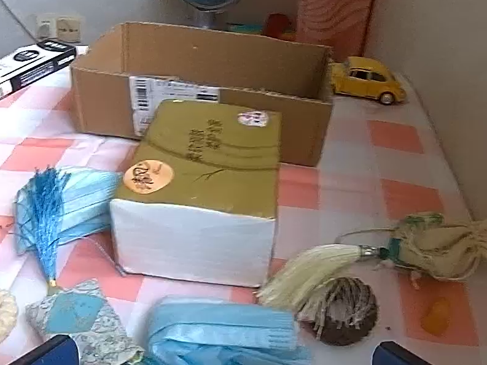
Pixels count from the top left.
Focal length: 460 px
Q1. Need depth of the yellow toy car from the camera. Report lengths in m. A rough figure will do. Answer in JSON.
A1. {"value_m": 0.49}

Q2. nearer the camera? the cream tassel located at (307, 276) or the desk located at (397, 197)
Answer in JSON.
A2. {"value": "cream tassel"}

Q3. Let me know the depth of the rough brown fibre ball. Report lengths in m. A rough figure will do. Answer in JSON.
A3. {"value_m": 0.26}

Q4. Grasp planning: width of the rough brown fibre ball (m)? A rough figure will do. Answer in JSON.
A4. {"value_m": 0.04}

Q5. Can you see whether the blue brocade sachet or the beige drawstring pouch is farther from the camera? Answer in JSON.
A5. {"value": "beige drawstring pouch"}

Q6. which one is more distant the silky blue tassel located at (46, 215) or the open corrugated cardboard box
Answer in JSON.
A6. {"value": "open corrugated cardboard box"}

